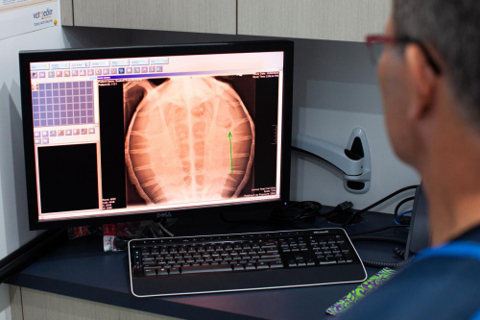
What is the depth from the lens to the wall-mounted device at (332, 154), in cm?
231.8
